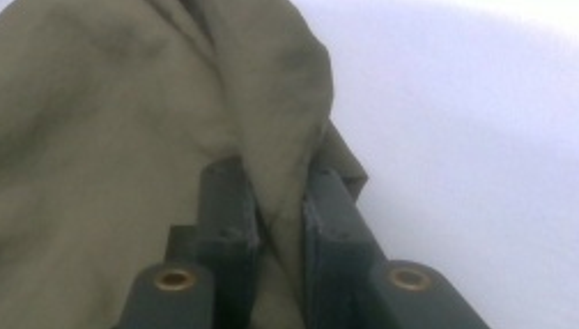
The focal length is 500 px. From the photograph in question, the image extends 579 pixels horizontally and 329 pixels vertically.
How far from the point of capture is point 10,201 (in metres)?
0.157

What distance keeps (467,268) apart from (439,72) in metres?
0.081

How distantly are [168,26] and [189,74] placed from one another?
1.9 centimetres

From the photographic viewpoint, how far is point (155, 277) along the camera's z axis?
0.069 metres

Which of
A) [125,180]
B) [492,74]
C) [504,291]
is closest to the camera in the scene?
[125,180]

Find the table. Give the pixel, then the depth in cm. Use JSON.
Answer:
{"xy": [538, 95], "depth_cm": 20.3}

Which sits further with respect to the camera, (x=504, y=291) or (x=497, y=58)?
(x=497, y=58)

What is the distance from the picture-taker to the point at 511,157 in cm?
19.6

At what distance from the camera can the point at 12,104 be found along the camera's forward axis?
0.509 ft

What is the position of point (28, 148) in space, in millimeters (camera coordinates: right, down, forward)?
(-88, -5, 158)

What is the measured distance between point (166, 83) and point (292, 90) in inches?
2.00

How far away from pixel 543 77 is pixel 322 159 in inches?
5.38

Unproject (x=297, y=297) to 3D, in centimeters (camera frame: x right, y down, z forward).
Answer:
(0.1, 2.2, 8.3)

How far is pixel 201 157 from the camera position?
0.121m

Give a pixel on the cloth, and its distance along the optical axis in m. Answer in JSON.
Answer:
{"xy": [21, 187], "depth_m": 0.158}

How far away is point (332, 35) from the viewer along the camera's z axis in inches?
9.33

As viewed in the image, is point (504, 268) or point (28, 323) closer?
point (28, 323)

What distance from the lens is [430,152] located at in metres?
0.204

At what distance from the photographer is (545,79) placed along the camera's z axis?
0.205 meters
